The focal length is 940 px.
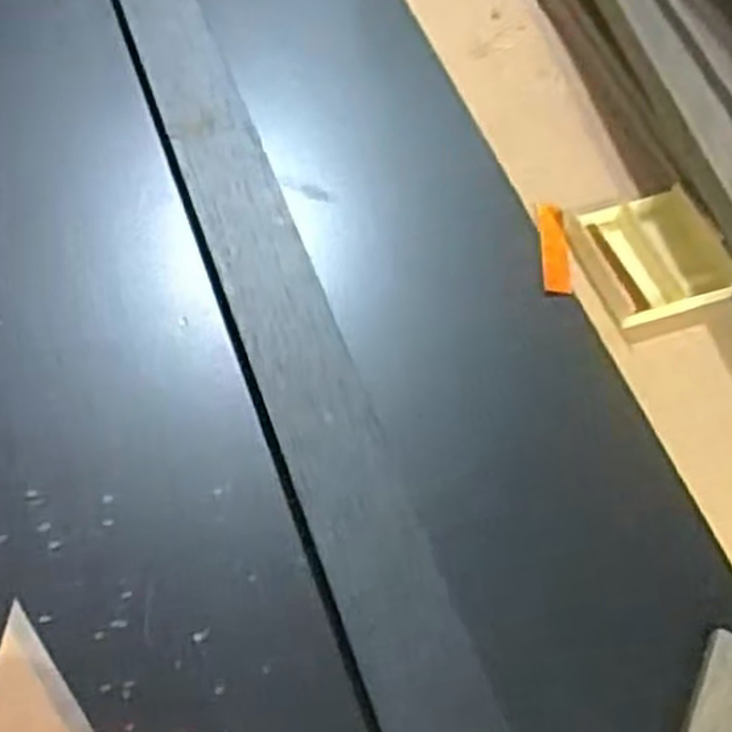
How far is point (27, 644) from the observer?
394 millimetres

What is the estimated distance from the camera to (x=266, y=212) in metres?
0.527

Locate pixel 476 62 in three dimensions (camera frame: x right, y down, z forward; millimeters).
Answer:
(69, -193, 626)

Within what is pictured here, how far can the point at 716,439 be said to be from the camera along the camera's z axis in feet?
1.615

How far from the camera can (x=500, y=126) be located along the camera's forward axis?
60.1 cm

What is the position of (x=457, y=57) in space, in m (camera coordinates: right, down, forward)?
(0.057, -0.198, 0.630)

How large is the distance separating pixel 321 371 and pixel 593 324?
15.1 cm

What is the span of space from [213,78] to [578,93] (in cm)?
22.4

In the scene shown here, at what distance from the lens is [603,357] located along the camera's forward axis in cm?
51.4

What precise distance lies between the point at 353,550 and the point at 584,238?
229 millimetres

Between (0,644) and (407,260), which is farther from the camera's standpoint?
(407,260)

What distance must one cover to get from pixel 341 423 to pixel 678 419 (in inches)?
6.80

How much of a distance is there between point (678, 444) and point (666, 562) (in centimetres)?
6.5

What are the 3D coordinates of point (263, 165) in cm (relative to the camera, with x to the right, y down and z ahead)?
(-5.9, -11.4, 54.3)

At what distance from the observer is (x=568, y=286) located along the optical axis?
530 mm

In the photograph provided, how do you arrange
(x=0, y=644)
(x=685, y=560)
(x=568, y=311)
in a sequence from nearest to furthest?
(x=0, y=644), (x=685, y=560), (x=568, y=311)

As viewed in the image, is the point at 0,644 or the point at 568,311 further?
the point at 568,311

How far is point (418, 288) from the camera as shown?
1.766 ft

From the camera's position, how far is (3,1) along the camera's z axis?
63.0 cm

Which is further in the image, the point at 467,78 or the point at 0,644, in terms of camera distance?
the point at 467,78

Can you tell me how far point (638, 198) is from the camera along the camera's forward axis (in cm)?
55.9

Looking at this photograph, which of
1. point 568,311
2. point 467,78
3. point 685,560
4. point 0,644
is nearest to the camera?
point 0,644

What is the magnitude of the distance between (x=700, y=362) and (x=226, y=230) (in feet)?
0.855
